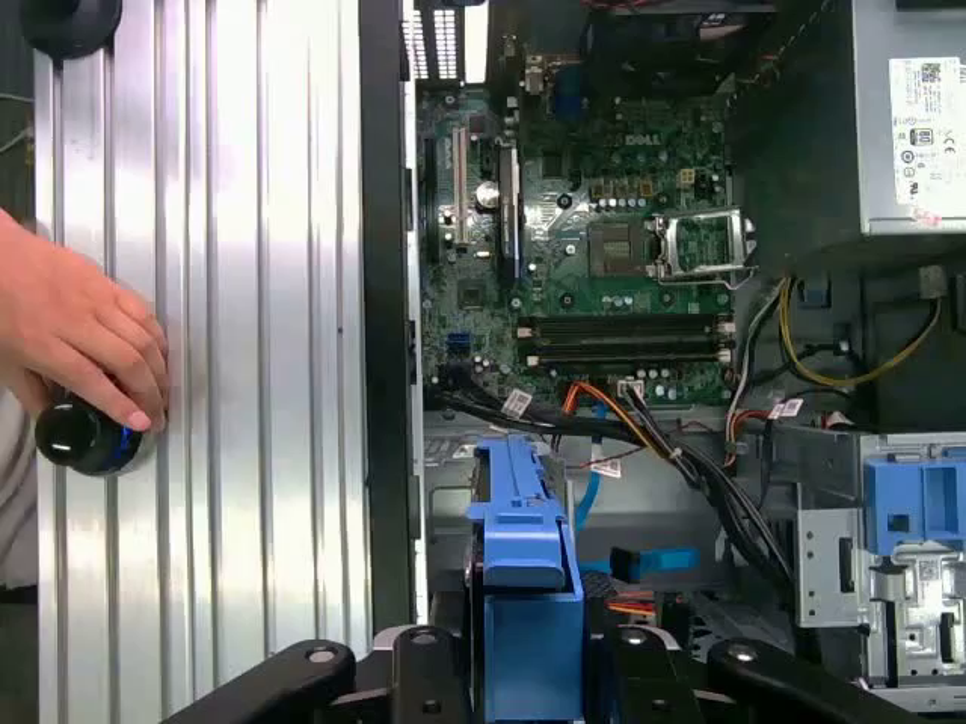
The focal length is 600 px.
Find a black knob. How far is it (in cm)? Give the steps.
Location: (83, 430)
Opposite edges: (72, 468), (102, 414)
Size in pixels = √((102 − 72)² + (468 − 414)²) = 62 px
True size ≈ 4.2 cm
Distance from the camera = focal length × true size / size in pixels = 600 × 4.2 / 62 = 40.6 cm
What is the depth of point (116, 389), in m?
0.404
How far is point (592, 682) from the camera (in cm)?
12.1
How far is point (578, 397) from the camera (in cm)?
42.4
